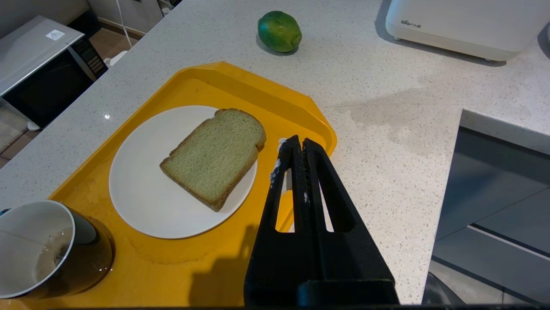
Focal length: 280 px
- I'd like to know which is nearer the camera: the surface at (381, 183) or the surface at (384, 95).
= surface at (381, 183)
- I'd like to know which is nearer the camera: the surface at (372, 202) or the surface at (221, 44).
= surface at (372, 202)
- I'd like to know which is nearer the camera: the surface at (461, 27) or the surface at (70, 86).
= surface at (461, 27)
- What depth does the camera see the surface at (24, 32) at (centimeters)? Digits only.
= 155.3
